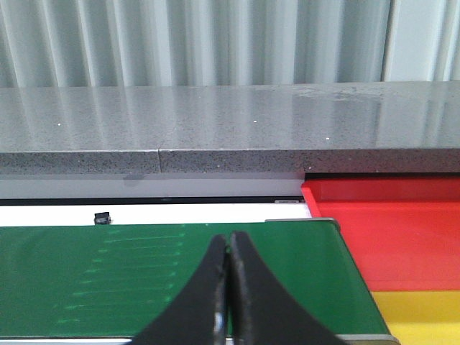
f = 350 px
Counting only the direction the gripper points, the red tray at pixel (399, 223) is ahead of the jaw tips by 0.335 m.
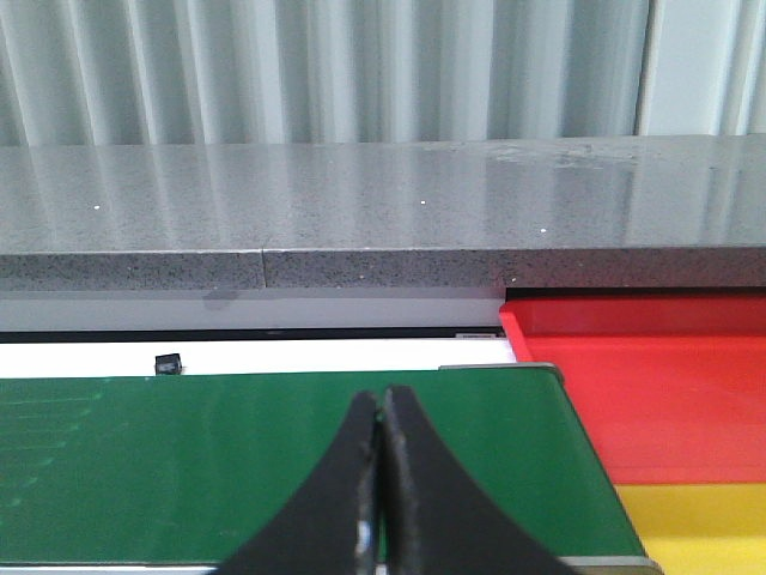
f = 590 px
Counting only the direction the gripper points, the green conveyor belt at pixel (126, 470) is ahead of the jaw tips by 0.147 m.
